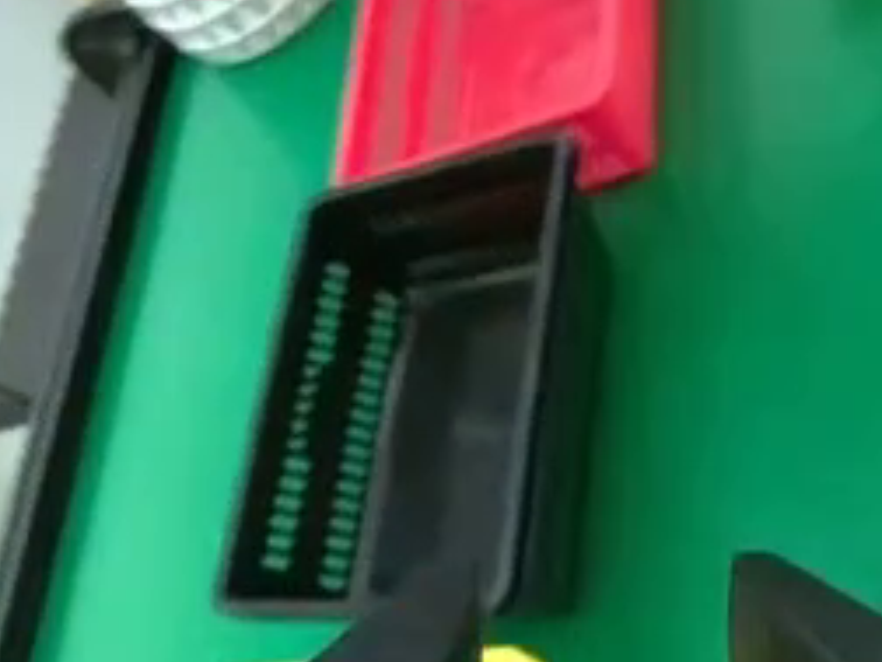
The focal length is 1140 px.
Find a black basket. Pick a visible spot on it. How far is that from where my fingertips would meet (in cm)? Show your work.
Where the fingertips would meet: at (604, 616), depth ≈ 11.0 cm
Black basket: at (425, 411), depth ≈ 41.6 cm
Ahead = object depth - fingertip depth = 41.6 - 11.0 = 30.6 cm
Right of the fingertips ≈ -3.7 cm
Down from the fingertips ≈ -2.2 cm
Straight-line distance = √(ahead² + right² + down²) = √(30.6² + (-3.7)² + (-2.2)²) = 30.9 cm
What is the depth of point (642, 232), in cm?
40.4
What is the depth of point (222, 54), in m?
0.582
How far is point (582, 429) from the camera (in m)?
0.365
